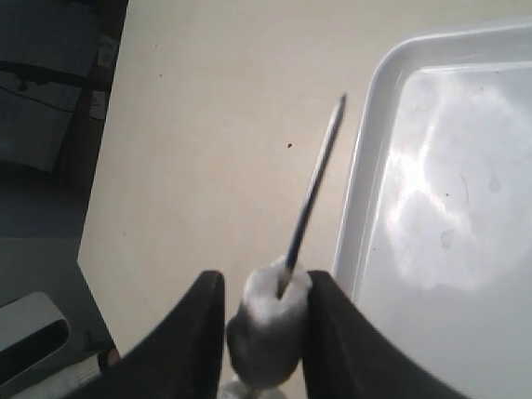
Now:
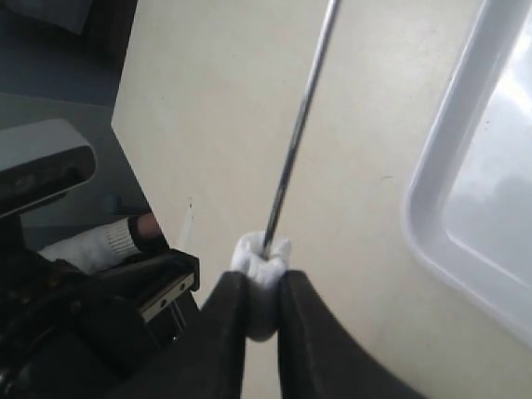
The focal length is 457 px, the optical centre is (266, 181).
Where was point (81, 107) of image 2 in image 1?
[50, 242]
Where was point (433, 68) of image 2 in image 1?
[331, 204]
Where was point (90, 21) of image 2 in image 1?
[60, 159]
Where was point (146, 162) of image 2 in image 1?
[110, 296]
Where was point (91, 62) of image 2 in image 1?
[61, 197]
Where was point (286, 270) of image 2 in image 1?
on the gripper
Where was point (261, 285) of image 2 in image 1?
moved
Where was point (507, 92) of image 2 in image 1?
[382, 223]
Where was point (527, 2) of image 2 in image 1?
[384, 154]
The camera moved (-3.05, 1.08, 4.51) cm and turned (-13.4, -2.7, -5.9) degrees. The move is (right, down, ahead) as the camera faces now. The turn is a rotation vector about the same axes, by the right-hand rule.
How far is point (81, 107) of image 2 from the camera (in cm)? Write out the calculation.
Match in image 1: (50, 242)
Lens distortion: small
With the camera's turn undone = (50, 242) rotated by (13.4, 2.7, 5.9) degrees = (76, 114)
Shift in y = 114 − 107 = 7 px, too small to triangulate
Depth ≈ 138.9 cm
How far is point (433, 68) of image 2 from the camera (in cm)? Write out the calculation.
Match in image 1: (331, 204)
Lens distortion: small
With the camera's turn undone = (331, 204) rotated by (13.4, 2.7, 5.9) degrees = (357, 104)
Shift in x = 357 − 433 = -76 px
Pixels from centre = 357 − 266 = 91 px
Depth = (focal length × move right − pixels from centre × move ahead) ÷ shift = (457 × (-3.05) − 91 × 4.51) ÷ (-76) = (-1393.85 − 410.41) ÷ (-76) = -1804.26 ÷ (-76) = 23.7 cm
